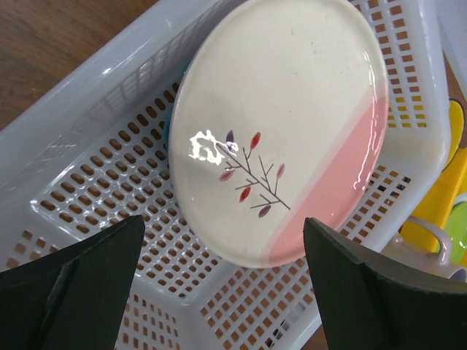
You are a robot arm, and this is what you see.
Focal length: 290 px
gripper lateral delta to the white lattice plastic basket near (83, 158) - left 10.7 centimetres
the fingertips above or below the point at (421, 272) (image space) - above
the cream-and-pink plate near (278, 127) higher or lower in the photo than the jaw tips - higher
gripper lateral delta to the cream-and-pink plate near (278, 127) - right 3.8 centimetres
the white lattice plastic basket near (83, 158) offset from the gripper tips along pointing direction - 7.1 centimetres
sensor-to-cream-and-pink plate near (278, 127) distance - 20.7 centimetres
